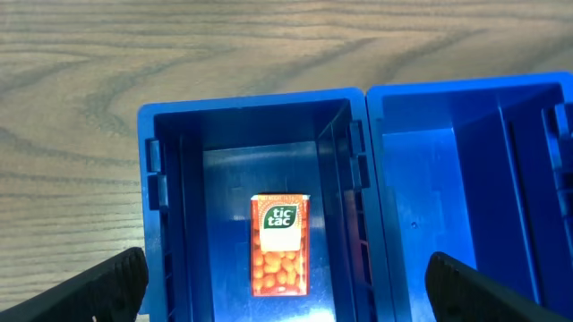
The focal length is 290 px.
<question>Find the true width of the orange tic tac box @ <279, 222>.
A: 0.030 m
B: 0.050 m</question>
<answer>A</answer>
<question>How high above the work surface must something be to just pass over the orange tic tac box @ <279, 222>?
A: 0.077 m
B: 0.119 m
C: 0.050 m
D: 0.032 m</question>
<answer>C</answer>
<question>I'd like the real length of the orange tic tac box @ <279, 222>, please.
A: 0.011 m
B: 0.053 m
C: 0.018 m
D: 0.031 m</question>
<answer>B</answer>
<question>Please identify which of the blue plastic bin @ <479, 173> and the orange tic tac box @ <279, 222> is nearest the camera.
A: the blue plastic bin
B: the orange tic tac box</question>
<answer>B</answer>
